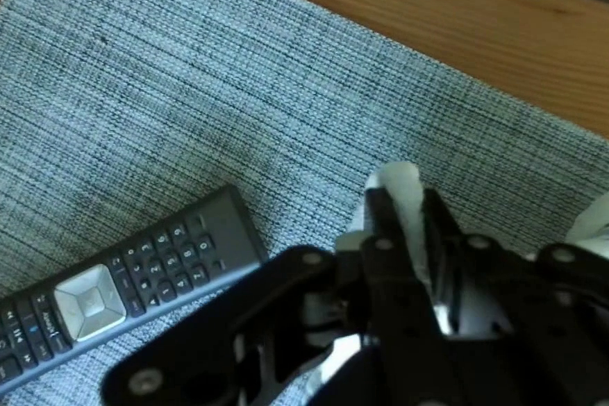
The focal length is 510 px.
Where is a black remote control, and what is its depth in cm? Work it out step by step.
Position in the image: (195, 252)
Edges: (81, 261), (117, 334)
Size in the image = sqrt((117 - 81)^2 + (334 - 261)^2) = 81 px
Physical size ≈ 4.6 cm
Depth = focal length * physical size / size in the image = 510 * 4.6 / 81 = 29.0 cm
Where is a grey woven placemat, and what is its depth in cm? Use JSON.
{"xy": [173, 80], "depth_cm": 31.5}
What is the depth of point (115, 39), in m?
0.32
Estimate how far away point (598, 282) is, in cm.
11.1
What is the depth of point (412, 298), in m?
0.10
